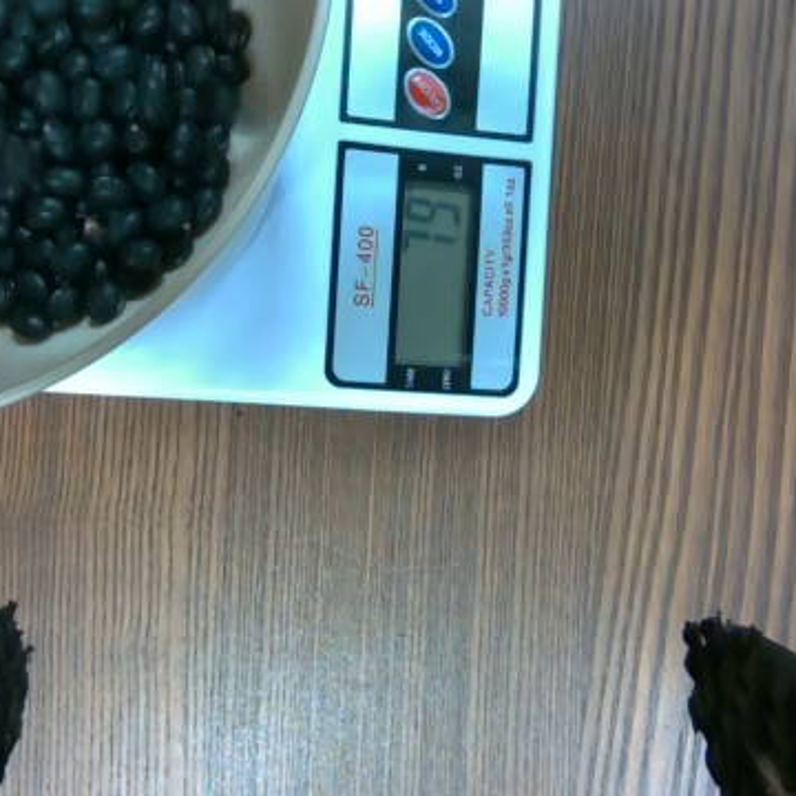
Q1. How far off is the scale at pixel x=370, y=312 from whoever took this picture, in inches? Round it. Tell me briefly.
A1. The scale at pixel x=370, y=312 sits 8 in from the camera.

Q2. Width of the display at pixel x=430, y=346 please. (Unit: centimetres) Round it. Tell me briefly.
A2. The real width of the display at pixel x=430, y=346 is roughly 2 cm.

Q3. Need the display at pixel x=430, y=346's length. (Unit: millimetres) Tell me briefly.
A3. The estimated length of the display at pixel x=430, y=346 is 51 mm.

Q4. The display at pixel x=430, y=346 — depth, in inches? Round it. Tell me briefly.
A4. From the lens, the display at pixel x=430, y=346 is about 8 in away.

